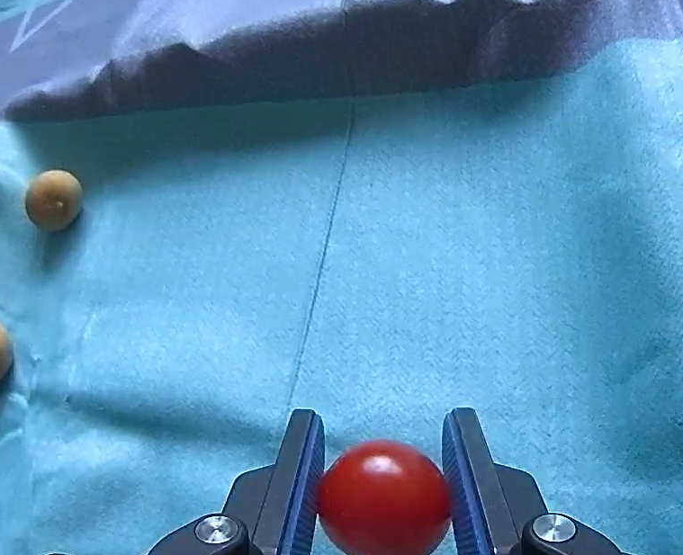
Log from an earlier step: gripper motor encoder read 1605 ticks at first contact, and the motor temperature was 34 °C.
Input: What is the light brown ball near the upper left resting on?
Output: It is resting on the turquoise fabric.
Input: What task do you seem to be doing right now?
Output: I seem to be picking up or moving a round red object with my gripper.
Input: Which has more distance from the camera: the point at (x=523, y=251) or the spot at (x=111, y=245)? Return JSON.
Output: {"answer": "spot at (x=111, y=245)"}
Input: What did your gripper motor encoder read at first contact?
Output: 1605 ticks
Input: What's the camera's distance to the spot at (x=616, y=143) in cm? Return JSON.
Output: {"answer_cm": 14.2}
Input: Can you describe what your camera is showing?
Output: A gripper with two dark fingers is around a shiny red round object above a turquoise fabric with a greyish-purple band along the top, and two light brown balls are at the left.
